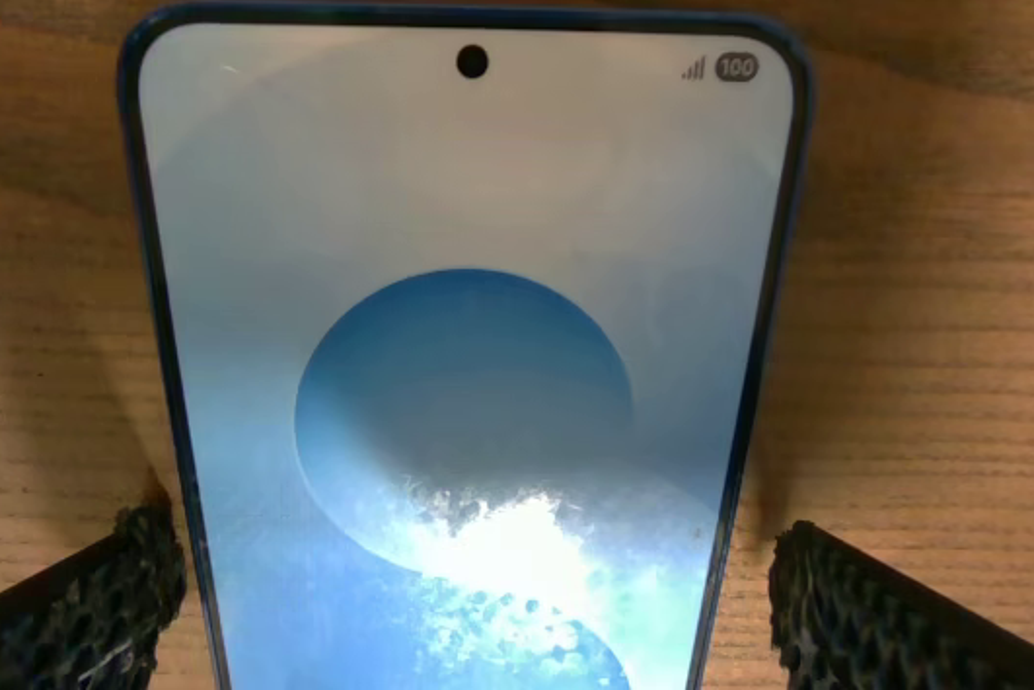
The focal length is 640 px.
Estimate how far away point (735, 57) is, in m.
0.076
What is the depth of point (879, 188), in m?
0.082
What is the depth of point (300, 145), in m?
0.077
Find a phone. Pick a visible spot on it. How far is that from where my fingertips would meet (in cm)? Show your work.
Where the fingertips would meet: at (468, 564), depth ≈ 9.5 cm
Phone: at (466, 191), depth ≈ 7.9 cm
Ahead = object depth − fingertip depth = 7.9 − 9.5 = -1.6 cm
Right of the fingertips ≈ 0.0 cm
Down from the fingertips ≈ -5.2 cm
Total distance = √(ahead² + right² + down²) = √((-1.6)² + 0.0² + (-5.2)²) = 5.4 cm
